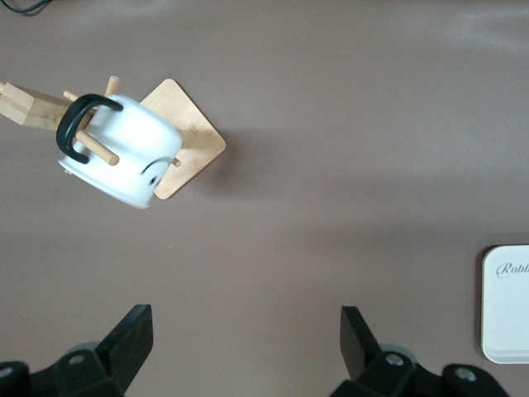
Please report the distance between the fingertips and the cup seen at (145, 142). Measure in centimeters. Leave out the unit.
21.0
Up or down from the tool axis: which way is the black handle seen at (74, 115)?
up
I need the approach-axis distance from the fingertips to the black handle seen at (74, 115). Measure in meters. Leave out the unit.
0.113
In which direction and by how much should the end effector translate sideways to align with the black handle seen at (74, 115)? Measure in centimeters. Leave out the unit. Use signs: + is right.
-15.1
